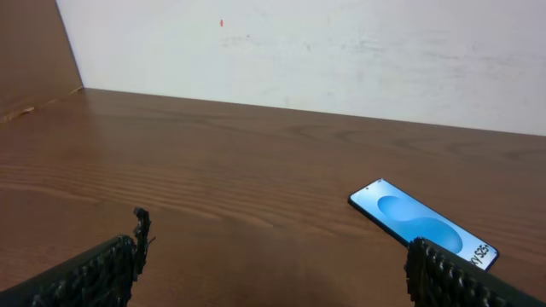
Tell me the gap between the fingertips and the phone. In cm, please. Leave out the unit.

29.2

